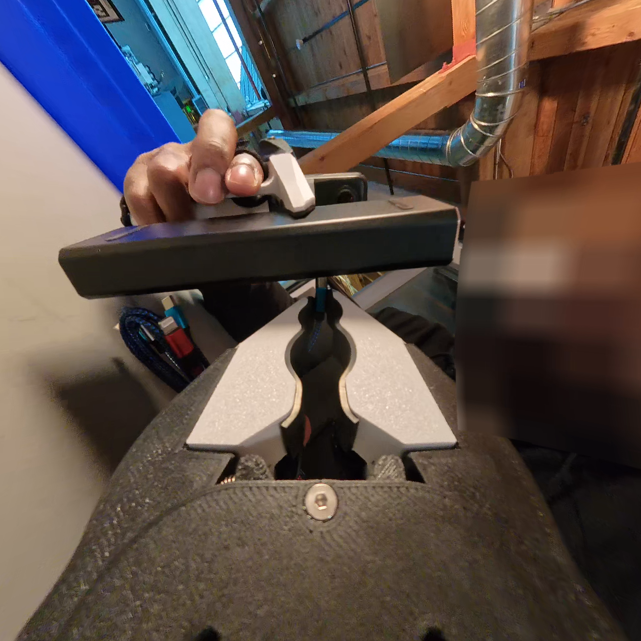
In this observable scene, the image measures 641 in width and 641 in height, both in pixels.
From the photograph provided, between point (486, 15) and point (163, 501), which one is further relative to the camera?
point (486, 15)

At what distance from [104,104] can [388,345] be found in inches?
16.52

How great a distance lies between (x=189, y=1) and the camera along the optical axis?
4522 millimetres

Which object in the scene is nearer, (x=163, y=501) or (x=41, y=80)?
(x=163, y=501)

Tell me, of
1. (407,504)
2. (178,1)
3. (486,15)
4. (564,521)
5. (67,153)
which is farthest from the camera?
(178,1)

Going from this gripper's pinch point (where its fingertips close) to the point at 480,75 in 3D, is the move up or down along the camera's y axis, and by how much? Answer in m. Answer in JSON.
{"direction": "up", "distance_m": 1.405}

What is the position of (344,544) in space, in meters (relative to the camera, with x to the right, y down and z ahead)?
(0.004, 0.038, 0.045)

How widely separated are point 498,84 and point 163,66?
6.002 meters

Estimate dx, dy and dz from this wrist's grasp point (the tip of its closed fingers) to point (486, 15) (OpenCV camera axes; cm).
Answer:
(84.5, -153.1, 121.3)

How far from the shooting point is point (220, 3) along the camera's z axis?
4.602 meters

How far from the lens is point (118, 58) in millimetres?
283

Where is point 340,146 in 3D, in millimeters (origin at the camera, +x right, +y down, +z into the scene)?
(124, -1088, 1681)

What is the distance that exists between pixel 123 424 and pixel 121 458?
0.71 inches

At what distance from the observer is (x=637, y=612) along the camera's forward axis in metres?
0.189

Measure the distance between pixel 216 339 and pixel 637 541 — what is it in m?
0.442

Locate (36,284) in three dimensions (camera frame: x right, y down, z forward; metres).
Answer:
(-0.147, -0.018, 0.139)

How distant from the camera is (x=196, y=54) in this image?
4.915 meters

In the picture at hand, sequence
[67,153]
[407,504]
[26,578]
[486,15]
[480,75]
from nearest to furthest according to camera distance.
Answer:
[407,504]
[26,578]
[67,153]
[486,15]
[480,75]

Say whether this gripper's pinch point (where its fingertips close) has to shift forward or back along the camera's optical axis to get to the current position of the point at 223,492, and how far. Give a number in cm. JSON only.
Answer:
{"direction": "back", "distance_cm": 10.1}

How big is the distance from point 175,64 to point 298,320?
7.231m

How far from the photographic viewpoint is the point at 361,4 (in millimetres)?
2874

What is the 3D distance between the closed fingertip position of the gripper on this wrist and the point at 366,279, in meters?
4.822

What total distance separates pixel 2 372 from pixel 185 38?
720.5 cm

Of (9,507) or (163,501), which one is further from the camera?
(9,507)

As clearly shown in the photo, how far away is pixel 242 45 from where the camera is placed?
4957mm

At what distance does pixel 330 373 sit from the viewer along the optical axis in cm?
43.4

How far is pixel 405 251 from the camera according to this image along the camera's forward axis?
0.111 m
